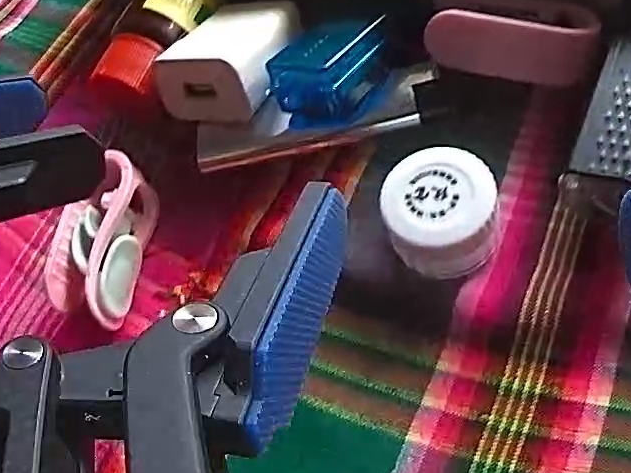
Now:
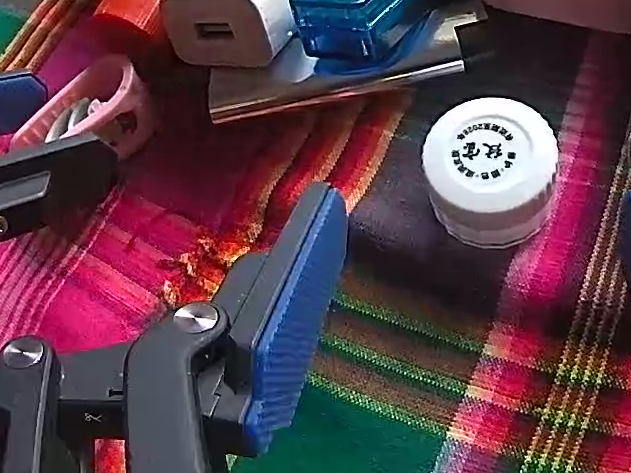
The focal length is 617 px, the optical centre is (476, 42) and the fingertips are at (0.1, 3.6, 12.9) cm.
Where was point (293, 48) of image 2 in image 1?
[269, 106]
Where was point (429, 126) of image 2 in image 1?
[386, 173]
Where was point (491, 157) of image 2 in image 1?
[438, 199]
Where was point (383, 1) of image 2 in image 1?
[347, 64]
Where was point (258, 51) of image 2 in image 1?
[239, 108]
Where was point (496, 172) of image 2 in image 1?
[442, 211]
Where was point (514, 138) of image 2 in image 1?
[458, 182]
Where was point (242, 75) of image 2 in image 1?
[225, 129]
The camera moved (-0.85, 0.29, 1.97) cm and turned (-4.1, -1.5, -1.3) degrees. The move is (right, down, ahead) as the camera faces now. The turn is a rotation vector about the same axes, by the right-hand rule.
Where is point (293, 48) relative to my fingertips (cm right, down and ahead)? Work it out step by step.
Match in image 1: (269, 106)
Lens distortion: small
Corrected for the turn = (269, 106) rotated by (4.1, 1.5, 1.3) degrees = (287, 57)
Disparity in y = 57 - 48 = 9 px, too small to triangulate
Estimated depth ≈ 14.8 cm
Right of the camera = (x - centre x) × depth / focal length = (293 - 476) × 14.8 / 617 = -4.4 cm
Down from the camera = (y - centre y) × depth / focal length = (48 - 42) × 14.8 / 617 = 0.1 cm
From the fingertips = (right, down, depth) - fingertips = (-4.4, 0.1, 14.8) - (0.1, 3.6, 12.9) = (-4.5, -3.5, 1.9) cm
Would closing now pinch that exact spot? no
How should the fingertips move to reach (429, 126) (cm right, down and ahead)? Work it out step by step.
Match in image 1: (386, 173)
Lens distortion: small
Corrected for the turn = (386, 173) rotated by (4.1, 1.5, 1.3) degrees = (401, 125)
Disparity in x = 401 - 429 = -28 px
Pixels from centre = 401 - 476 = -75 px
Depth = (focal length × move right - pixels from centre × move ahead) / disparity = (617 × (-0.85) - (-75) × 1.97) / (-28) = (-524.45 - (-147.75)) / (-28) = -376.7 / (-28) = 13.5 cm
Right of the camera = (x - centre x) × depth / focal length = (429 - 476) × 13.5 / 617 = -1.0 cm
Down from the camera = (y - centre y) × depth / focal length = (126 - 42) × 13.5 / 617 = 1.8 cm
From the fingertips = (right, down, depth) - fingertips = (-1.0, 1.8, 13.5) - (0.1, 3.6, 12.9) = (-1.1, -1.8, 0.6) cm
Would closing now pinch that exact spot? maybe
